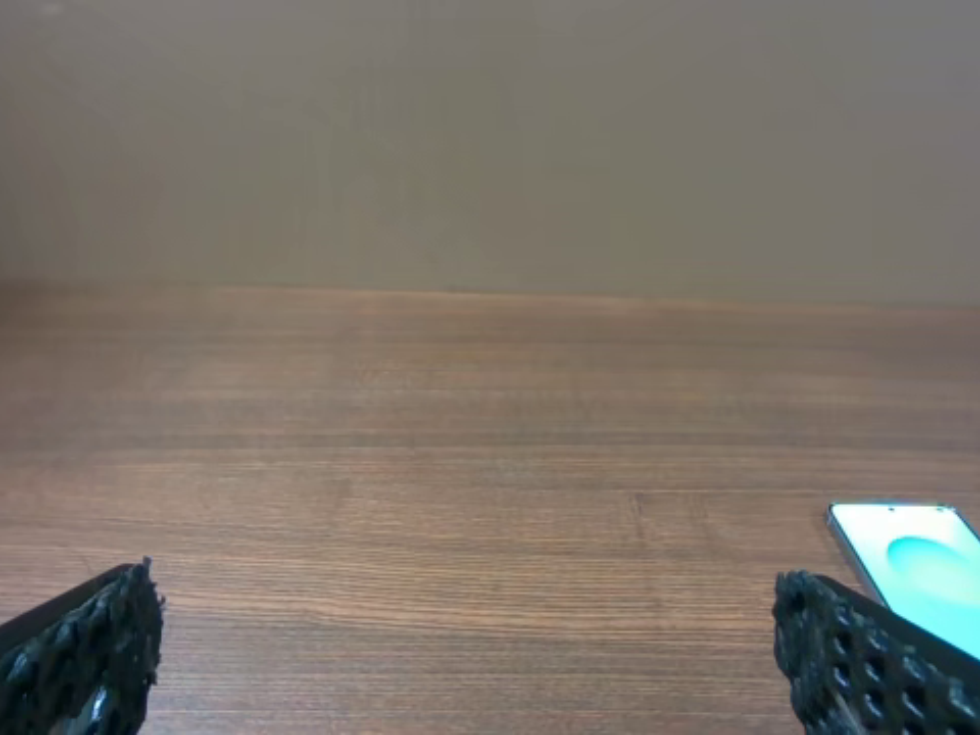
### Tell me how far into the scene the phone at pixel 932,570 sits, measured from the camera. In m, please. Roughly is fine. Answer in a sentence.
The camera is separated from the phone at pixel 932,570 by 0.32 m.

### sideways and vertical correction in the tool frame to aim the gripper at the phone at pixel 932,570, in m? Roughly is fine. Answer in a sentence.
The in-plane displacement from the gripper axis to the phone at pixel 932,570 amounts to 0.22 m to the right and 0.16 m down.

